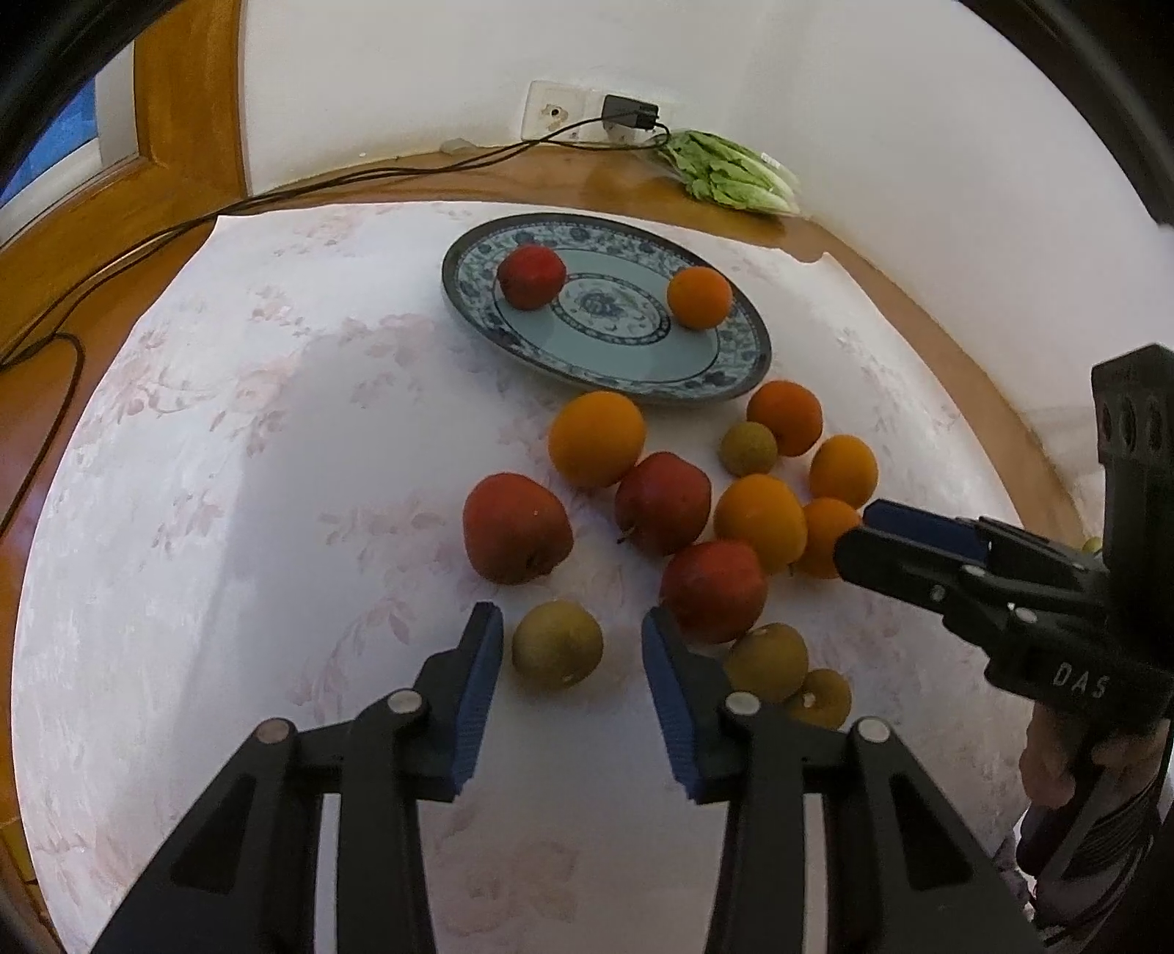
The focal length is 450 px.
Depth check: is the small round fruit at column 556, row 644 closer to or farther from the camera than the plate at column 734, row 368 is? Answer closer or farther. Closer
To move the apple at column 530, row 276 onto the spot where the plate at column 734, row 368 is, which way and how far in camera left/right, up/down and forward/back? I need it in centimetres. Right 10.0 cm, down 3.6 cm, forward 2.1 cm
Quick check: is the small round fruit at column 556, row 644 less than 1 cm wide? Return a boolean. False
For the apple to reach the small round fruit at column 556, row 644, which vertical direction in the image does it need to move? Down
Would carrying the orange at column 699, row 296 to the small round fruit at column 556, row 644 move it farther from the camera or closer to the camera? Closer
Taking the plate at column 734, row 368 as the fixed target, in which direction, right or left, must the small round fruit at column 556, row 644 travel within the frame? Right
